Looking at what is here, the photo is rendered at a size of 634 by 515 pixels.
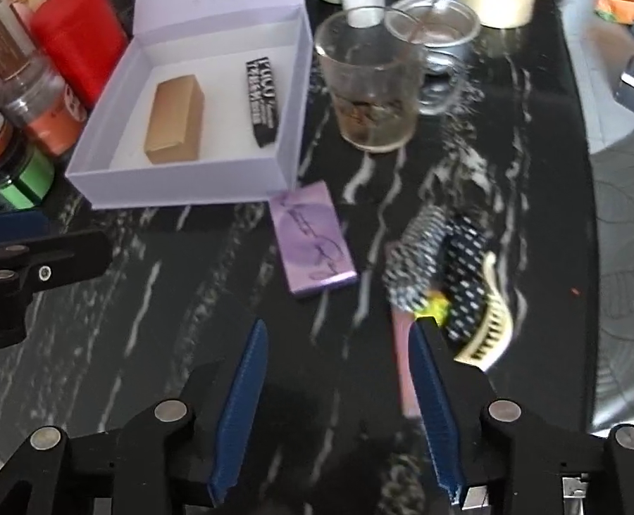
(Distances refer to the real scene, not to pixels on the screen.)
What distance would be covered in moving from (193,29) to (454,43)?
0.304 metres

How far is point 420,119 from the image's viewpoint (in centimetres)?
39.5

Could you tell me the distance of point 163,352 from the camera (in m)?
0.336

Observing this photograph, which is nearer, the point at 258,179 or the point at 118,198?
the point at 258,179

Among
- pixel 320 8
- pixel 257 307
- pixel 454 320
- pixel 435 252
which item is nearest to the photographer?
pixel 454 320

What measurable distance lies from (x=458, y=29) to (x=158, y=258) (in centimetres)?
38.9

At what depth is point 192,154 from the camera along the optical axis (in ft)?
1.318

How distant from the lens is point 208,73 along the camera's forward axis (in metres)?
0.476

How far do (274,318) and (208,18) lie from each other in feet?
1.157

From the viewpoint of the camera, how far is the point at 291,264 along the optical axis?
13.16 inches

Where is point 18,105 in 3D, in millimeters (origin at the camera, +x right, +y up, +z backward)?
(-334, 157, -376)

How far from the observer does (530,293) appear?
0.997ft

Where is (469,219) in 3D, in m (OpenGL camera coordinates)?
(0.114, 0.027, -0.309)

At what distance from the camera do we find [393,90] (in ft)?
1.008

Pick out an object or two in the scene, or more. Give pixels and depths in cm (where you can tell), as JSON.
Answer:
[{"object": "glass mug", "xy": [375, 84]}, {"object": "comb", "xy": [487, 323], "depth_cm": 28.1}, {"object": "purple case", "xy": [312, 248], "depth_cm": 33.6}, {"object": "lilac box", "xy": [184, 186], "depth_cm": 37.3}, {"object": "pink bar", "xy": [405, 366]}]

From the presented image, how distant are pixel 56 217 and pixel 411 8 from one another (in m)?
0.459

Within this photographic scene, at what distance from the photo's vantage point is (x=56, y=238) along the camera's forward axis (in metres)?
0.135

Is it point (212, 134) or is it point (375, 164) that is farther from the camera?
point (212, 134)
